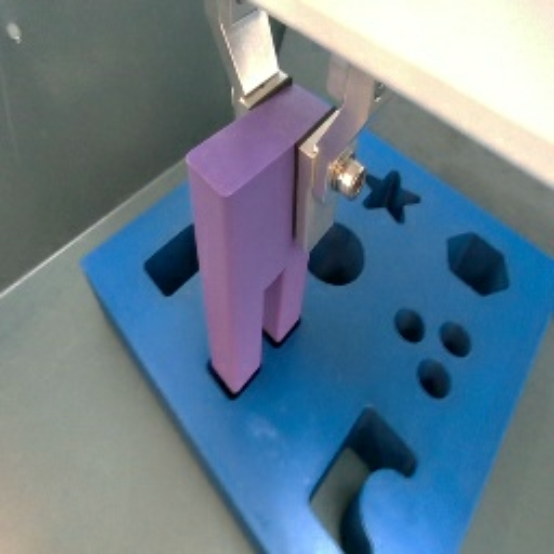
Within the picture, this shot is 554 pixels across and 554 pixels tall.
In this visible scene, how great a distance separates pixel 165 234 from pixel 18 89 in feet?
0.426

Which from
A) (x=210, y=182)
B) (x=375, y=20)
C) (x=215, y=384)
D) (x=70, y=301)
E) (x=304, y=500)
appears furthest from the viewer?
(x=70, y=301)

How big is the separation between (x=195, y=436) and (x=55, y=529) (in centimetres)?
9.9

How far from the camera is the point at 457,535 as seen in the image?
0.149m

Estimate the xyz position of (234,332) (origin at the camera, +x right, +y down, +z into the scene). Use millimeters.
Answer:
(-16, 18, 149)

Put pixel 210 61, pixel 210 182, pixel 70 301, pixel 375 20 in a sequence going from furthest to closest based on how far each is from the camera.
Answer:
1. pixel 210 61
2. pixel 70 301
3. pixel 210 182
4. pixel 375 20

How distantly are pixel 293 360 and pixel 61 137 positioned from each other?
223 millimetres

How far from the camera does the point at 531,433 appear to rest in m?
0.222

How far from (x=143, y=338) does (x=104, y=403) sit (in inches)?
2.47

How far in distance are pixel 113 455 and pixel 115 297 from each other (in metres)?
0.074

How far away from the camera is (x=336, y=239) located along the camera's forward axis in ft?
0.808

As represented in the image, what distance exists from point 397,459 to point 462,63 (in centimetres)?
15.8

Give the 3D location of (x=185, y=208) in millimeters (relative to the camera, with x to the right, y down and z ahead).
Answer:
(-61, -36, 239)

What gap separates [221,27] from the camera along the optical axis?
4.50 inches

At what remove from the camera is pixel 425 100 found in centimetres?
6.8

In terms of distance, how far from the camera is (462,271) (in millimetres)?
256

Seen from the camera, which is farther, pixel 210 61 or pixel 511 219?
pixel 210 61

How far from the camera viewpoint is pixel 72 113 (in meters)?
0.261

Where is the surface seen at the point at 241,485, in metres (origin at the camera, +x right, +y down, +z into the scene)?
(-0.014, 0.072, 0.155)

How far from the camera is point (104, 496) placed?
0.196 meters

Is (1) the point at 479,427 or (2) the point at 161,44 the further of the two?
(2) the point at 161,44

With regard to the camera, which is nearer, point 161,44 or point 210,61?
point 161,44

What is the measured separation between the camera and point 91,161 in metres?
0.282
